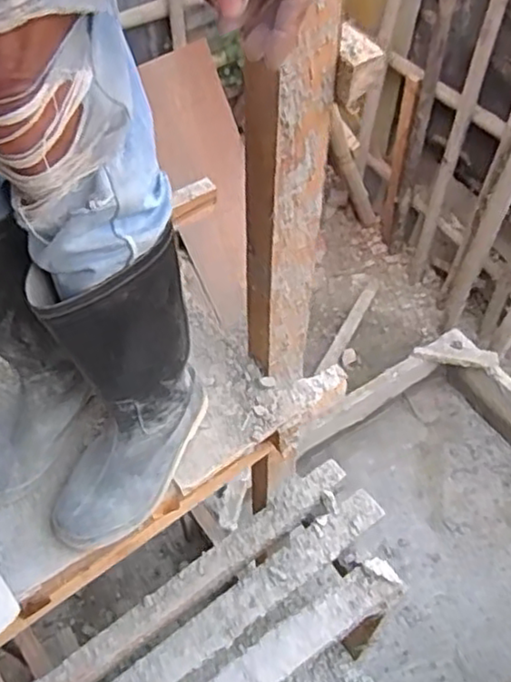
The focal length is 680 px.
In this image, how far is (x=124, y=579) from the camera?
2.408 metres

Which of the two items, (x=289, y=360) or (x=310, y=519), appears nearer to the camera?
(x=289, y=360)

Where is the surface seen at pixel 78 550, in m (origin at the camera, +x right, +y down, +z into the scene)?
(-0.207, 0.245, 0.774)

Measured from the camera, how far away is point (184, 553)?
2558mm

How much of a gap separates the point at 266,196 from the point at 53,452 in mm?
398

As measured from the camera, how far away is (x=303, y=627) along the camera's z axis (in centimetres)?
114.6

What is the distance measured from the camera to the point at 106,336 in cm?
61.7

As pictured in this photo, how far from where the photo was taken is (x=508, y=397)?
267.7 cm

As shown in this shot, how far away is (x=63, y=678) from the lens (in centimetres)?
106.7

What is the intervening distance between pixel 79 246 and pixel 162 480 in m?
0.366

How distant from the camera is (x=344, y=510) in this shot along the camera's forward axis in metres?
1.264

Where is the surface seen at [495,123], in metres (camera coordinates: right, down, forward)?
(0.888, -0.805, 2.613)

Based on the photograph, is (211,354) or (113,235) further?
(211,354)

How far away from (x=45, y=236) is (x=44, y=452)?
0.348 meters

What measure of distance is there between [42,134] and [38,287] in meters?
0.150

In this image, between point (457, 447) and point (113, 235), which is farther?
point (457, 447)

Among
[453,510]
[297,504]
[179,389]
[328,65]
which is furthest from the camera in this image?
[453,510]

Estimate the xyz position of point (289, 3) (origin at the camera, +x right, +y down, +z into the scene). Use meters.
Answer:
(0.020, -0.202, 0.422)

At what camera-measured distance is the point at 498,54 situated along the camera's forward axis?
248.6cm

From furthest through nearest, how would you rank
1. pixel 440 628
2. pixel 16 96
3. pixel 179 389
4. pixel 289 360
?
pixel 440 628 > pixel 289 360 > pixel 179 389 > pixel 16 96

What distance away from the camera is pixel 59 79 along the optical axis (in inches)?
18.38

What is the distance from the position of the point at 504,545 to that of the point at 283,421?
204.9 cm

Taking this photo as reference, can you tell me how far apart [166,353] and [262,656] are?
2.255 ft
